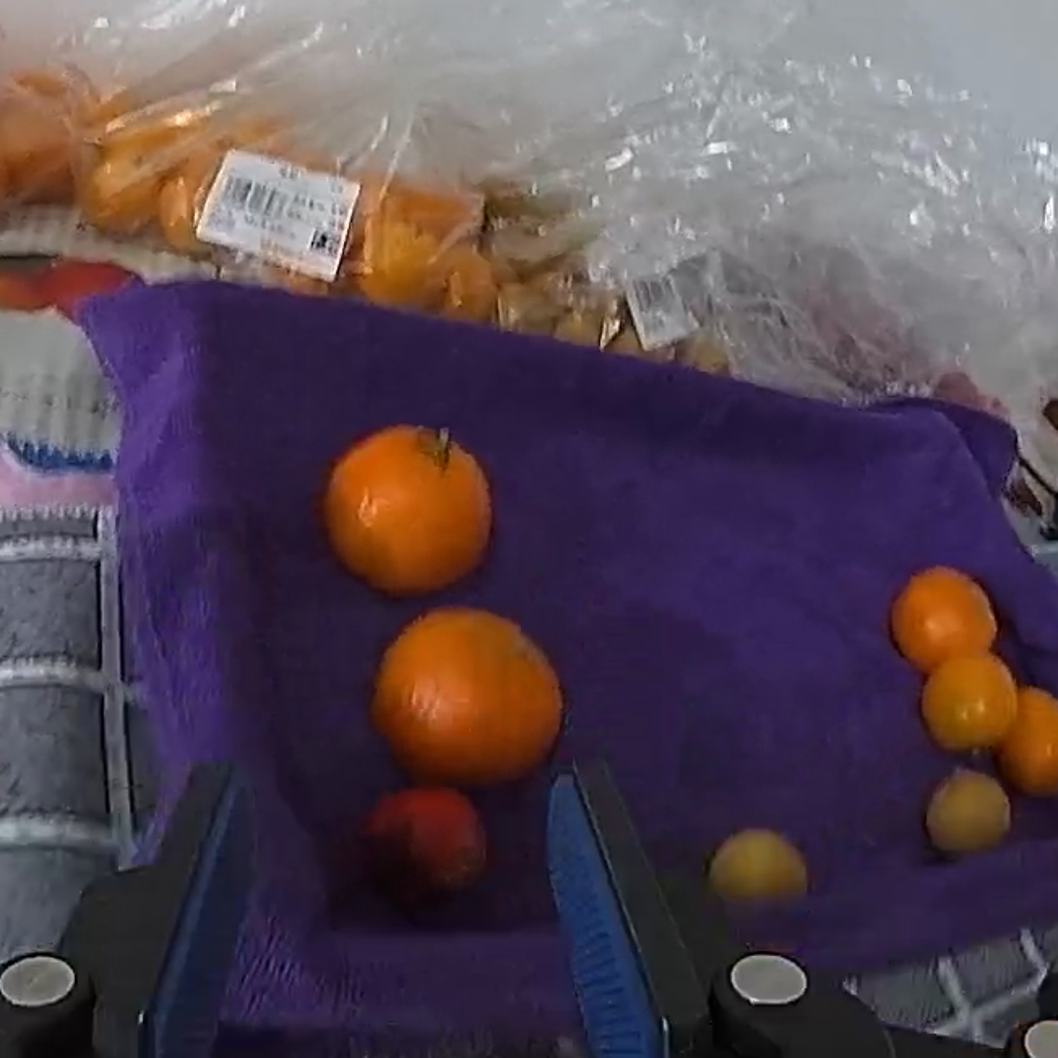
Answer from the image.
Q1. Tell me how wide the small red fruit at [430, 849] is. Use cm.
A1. It's about 2.3 centimetres across.

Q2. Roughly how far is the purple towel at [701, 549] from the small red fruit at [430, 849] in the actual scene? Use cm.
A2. Straight line: 17.6 centimetres.

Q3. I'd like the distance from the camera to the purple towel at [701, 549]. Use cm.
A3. Roughly 32.3 centimetres from the viewpoint.

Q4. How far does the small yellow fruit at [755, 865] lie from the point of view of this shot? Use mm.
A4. Roughly 208 millimetres.

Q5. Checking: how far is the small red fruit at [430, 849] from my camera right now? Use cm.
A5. 18.6 centimetres or so.

